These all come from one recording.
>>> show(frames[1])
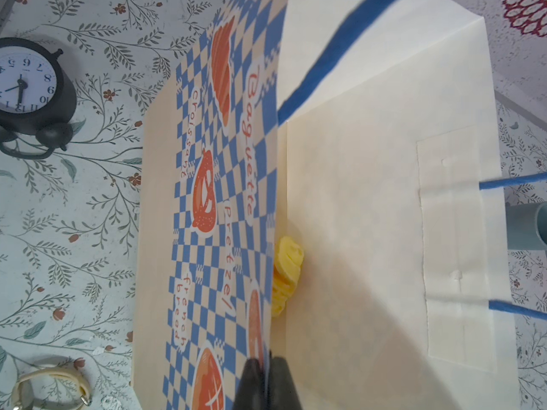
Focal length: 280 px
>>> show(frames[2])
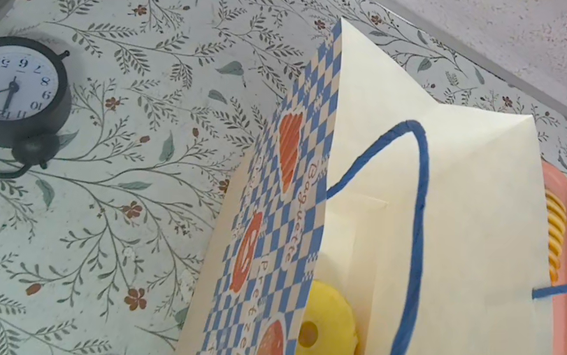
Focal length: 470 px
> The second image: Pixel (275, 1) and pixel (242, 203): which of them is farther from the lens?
pixel (275, 1)
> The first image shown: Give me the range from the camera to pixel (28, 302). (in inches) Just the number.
11.9
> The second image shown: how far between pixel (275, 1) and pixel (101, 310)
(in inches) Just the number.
14.9
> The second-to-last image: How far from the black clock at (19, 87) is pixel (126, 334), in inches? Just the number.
11.0
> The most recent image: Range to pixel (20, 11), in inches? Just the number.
19.7
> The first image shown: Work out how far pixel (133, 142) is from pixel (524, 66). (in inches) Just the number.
28.0
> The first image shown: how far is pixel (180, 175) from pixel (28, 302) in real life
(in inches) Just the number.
10.3
